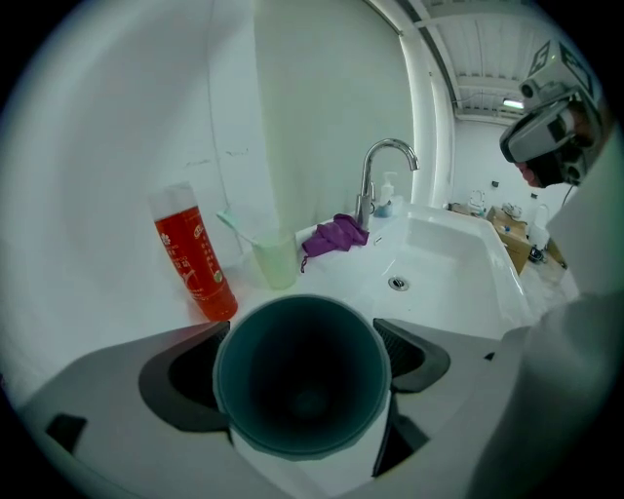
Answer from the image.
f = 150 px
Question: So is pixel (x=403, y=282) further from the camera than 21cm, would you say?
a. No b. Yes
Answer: b

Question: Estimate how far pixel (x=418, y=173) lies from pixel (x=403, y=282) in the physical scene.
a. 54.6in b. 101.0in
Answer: a

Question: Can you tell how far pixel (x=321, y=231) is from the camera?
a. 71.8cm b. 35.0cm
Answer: b

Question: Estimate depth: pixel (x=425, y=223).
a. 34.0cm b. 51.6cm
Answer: b

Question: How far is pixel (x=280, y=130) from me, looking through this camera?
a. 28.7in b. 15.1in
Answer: b

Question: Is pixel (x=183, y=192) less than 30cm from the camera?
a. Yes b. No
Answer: a

